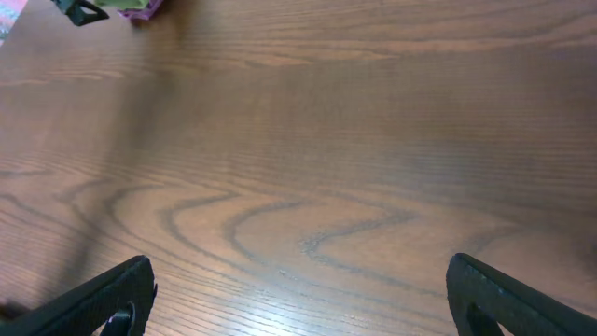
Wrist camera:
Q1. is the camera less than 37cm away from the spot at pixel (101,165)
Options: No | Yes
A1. No

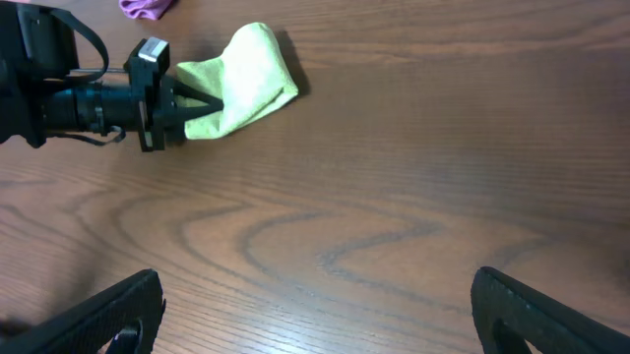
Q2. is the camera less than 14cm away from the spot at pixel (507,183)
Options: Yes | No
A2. No

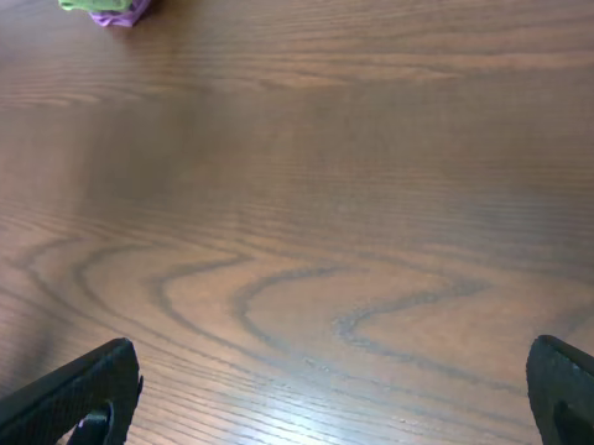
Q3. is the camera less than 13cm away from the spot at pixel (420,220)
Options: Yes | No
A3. No

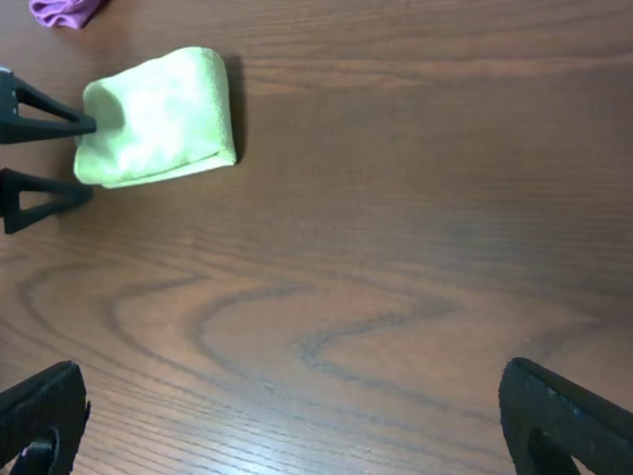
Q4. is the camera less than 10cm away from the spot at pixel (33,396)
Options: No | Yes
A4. Yes

